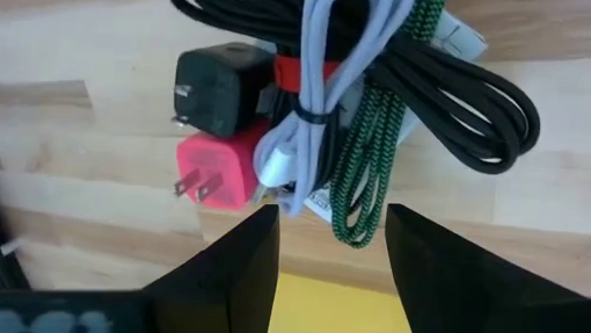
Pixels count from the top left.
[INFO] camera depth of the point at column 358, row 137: 0.16 m
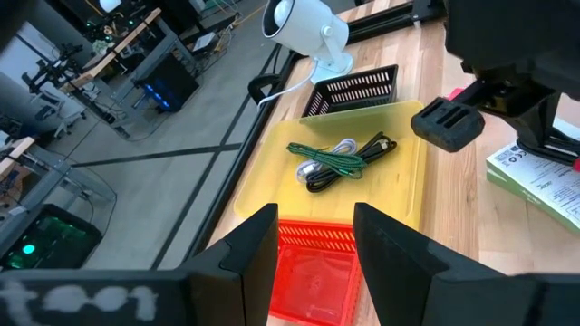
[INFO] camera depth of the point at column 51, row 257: 2.10 m
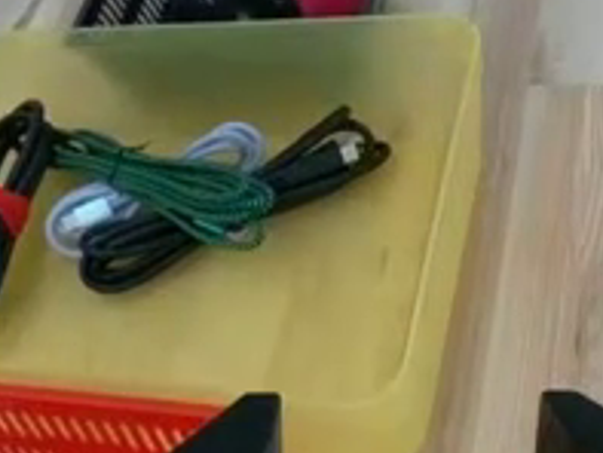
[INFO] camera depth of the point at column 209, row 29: 0.45 m
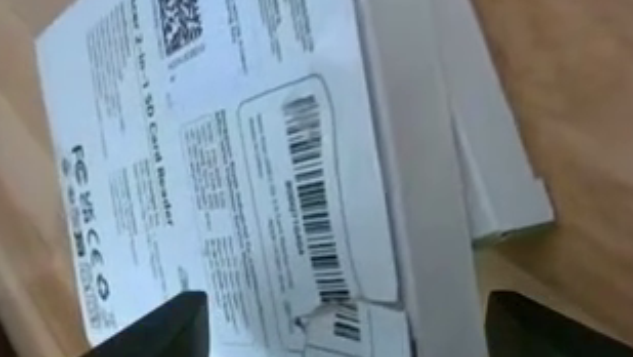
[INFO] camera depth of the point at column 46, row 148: 0.27 m
